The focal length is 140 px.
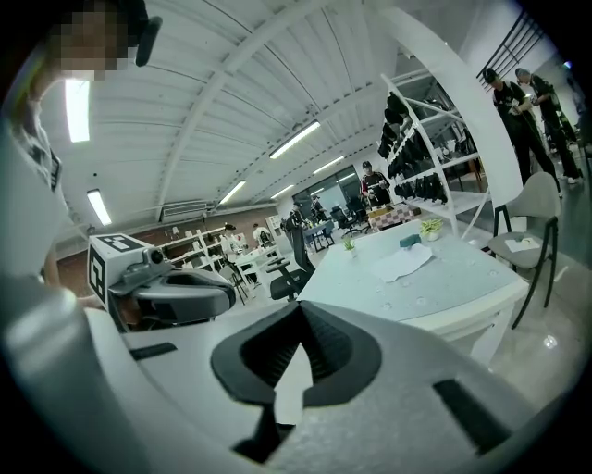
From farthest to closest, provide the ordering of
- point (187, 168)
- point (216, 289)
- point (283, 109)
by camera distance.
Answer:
point (187, 168) > point (283, 109) > point (216, 289)

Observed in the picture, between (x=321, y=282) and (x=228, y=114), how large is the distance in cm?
257.7

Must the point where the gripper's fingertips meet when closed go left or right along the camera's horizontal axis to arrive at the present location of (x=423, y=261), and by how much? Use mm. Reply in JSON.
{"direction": "right", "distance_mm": 414}

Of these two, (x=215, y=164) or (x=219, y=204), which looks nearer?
(x=215, y=164)

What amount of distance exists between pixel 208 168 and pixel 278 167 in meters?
2.17

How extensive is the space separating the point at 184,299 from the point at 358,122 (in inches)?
178.77

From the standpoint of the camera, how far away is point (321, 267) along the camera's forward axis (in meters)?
0.73

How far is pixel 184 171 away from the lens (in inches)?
91.08

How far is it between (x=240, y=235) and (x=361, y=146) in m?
5.63

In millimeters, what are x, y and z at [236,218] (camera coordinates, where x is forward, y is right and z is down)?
(4991, -2313, -558)

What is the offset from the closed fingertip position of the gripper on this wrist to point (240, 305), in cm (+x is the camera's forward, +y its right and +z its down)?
(236.5, -111.7, 138.1)

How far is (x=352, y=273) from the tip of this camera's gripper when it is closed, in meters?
0.48

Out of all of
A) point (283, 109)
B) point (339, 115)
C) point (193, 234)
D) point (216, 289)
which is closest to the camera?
point (216, 289)

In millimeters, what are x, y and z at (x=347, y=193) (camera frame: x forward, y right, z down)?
(4909, 1843, -1442)

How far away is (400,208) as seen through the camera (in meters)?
1.83

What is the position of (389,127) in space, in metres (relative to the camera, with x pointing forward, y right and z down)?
(1.353, 1.197, -1.370)

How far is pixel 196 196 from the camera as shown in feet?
11.57

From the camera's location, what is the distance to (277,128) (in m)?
2.41

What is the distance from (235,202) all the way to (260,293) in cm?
361.9

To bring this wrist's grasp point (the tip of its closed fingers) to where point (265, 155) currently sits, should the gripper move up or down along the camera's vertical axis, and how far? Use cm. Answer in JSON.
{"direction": "up", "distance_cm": 196.0}

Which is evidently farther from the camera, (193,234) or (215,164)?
(193,234)

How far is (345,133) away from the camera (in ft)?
11.37

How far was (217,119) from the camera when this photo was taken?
1.63m

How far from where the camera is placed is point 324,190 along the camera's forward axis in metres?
5.03

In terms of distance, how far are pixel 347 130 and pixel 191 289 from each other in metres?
4.63

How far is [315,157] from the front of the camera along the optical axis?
14.587 feet

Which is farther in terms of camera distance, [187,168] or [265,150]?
[265,150]
